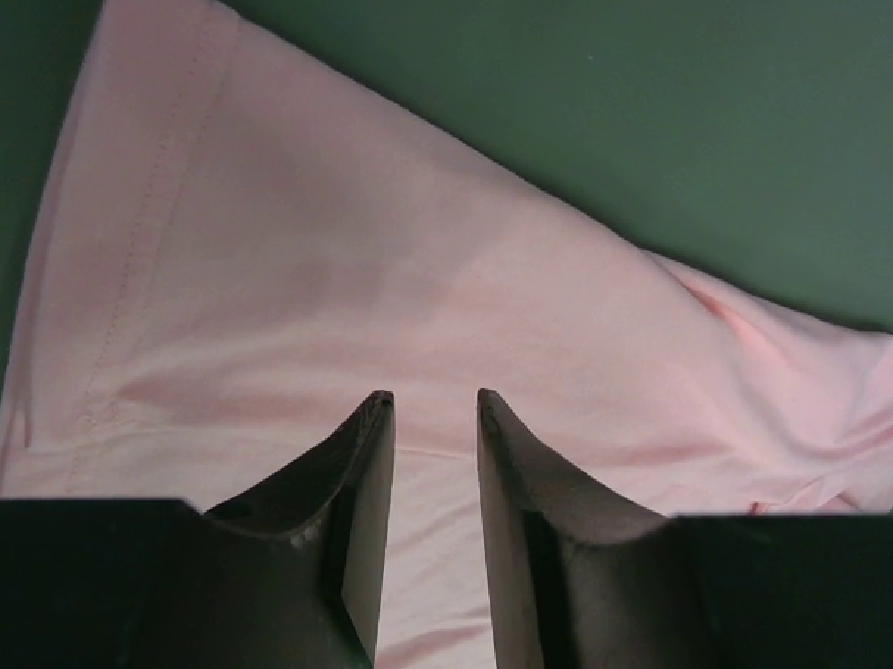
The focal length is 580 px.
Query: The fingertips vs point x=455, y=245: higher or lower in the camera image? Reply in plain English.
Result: The fingertips are lower in the camera image.
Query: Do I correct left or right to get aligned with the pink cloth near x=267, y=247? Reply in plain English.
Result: Confirmed: left.
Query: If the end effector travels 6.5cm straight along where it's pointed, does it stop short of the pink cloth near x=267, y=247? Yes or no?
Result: no
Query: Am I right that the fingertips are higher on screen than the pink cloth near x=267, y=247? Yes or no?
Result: No.
